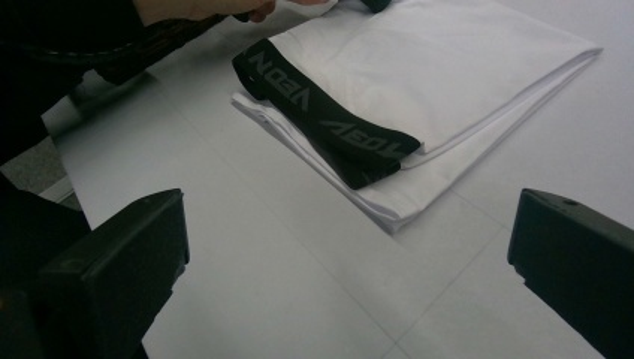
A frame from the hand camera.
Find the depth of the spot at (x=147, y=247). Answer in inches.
approx. 2.8 inches
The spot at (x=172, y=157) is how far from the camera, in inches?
approx. 10.5 inches
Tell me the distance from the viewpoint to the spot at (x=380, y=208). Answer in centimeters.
approx. 19.5 centimeters
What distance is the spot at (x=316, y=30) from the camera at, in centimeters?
approx. 30.0 centimeters
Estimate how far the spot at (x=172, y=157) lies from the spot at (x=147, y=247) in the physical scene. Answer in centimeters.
approx. 21.5 centimeters
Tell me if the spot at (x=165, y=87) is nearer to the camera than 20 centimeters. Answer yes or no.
no
